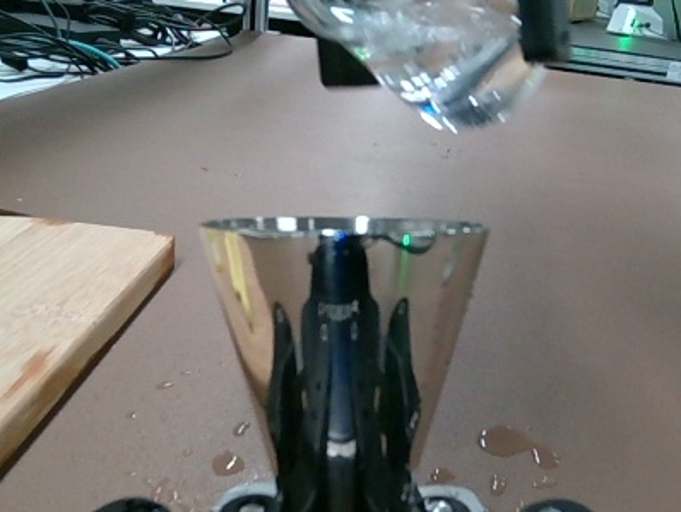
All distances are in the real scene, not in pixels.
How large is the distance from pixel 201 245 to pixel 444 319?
0.995ft

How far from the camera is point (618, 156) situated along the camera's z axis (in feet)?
2.204

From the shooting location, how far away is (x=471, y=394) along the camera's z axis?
28.1 centimetres

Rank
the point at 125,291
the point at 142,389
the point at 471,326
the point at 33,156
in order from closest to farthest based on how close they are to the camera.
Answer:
the point at 142,389 → the point at 125,291 → the point at 471,326 → the point at 33,156

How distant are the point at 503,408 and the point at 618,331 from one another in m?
0.103

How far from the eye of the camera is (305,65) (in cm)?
101.4

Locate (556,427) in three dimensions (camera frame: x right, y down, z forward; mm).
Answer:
(87, 69, 265)

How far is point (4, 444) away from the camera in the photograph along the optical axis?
0.745ft

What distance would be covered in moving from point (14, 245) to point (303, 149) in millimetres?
297

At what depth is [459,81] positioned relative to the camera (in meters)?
0.206

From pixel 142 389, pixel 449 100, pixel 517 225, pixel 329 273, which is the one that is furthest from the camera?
pixel 517 225

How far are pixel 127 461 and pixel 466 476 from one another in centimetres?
11.7

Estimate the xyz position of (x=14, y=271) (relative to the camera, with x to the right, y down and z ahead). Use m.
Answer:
(-0.148, 0.006, 0.315)

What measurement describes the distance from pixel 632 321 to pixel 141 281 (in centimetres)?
25.4

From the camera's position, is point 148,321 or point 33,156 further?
point 33,156

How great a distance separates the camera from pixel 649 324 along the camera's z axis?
0.346 metres

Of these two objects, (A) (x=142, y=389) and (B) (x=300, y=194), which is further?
(B) (x=300, y=194)

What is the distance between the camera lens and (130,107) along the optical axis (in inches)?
26.87

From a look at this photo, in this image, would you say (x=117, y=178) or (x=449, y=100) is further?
(x=117, y=178)

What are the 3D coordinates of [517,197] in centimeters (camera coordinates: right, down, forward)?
(14.2, -4.7, 52.0)

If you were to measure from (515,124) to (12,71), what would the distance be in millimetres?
600

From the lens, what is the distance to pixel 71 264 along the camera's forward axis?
32.5 cm

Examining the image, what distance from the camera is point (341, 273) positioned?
10.0cm
